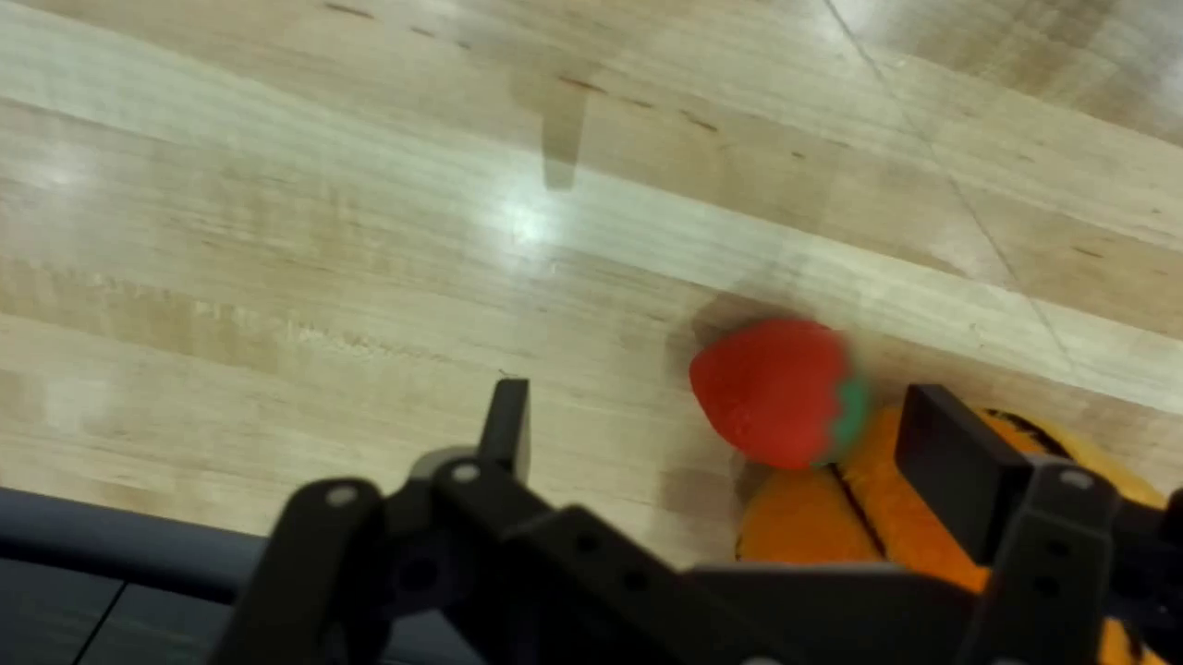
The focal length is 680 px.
The true width of the strawberry is 4.4 centimeters.
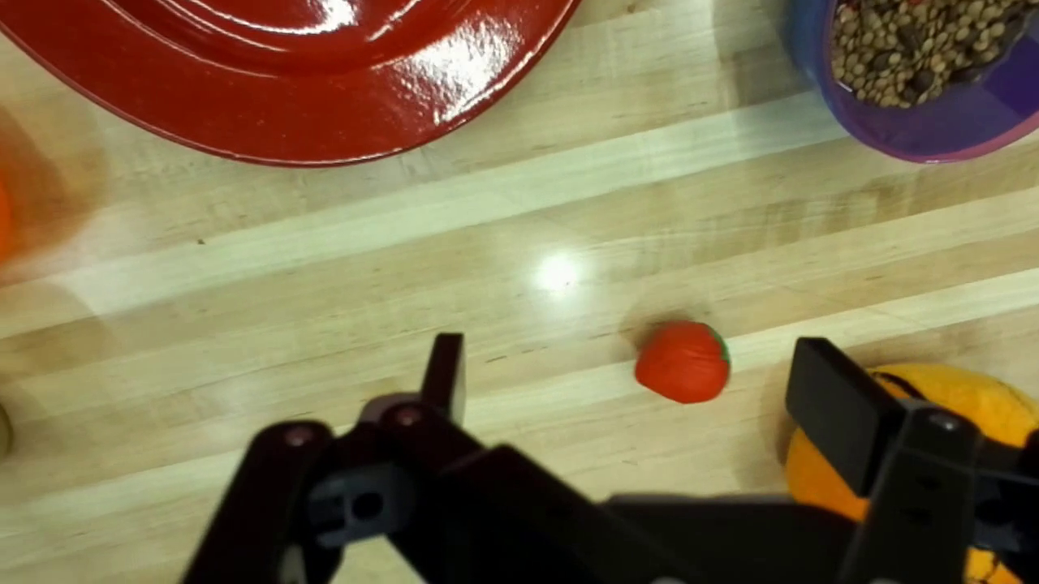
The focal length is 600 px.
The true width of the small red strawberry is 4.8 centimeters.
